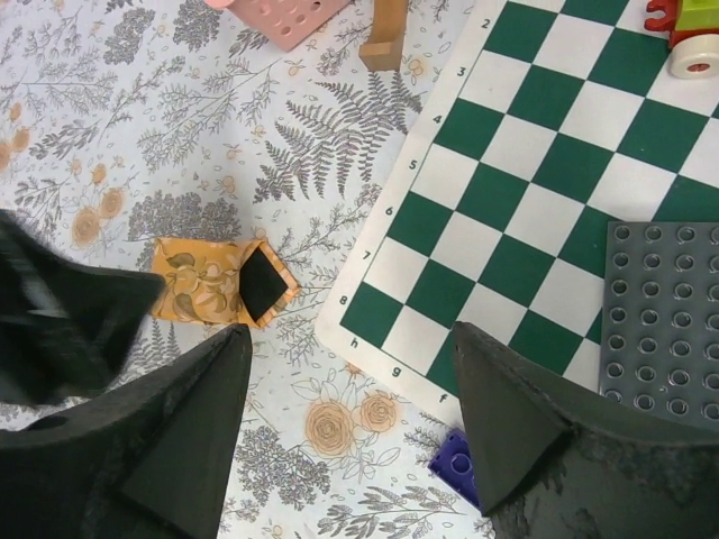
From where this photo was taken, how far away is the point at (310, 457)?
Maybe 36.3 cm.
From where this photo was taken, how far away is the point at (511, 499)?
Maybe 9.5 cm.
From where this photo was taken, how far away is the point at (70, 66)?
Maybe 52.4 cm.
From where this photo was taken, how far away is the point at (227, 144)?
Maybe 42.6 cm.
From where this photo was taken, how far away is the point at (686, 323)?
Maybe 27.0 cm.
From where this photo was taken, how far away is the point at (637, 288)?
Maybe 28.2 cm.
